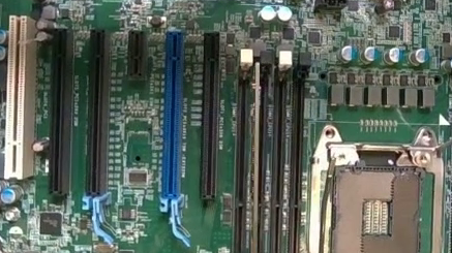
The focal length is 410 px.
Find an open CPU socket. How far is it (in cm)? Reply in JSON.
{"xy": [374, 213], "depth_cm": 23.1}
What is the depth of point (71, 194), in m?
0.23
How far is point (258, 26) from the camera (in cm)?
23.1
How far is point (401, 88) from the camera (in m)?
0.23
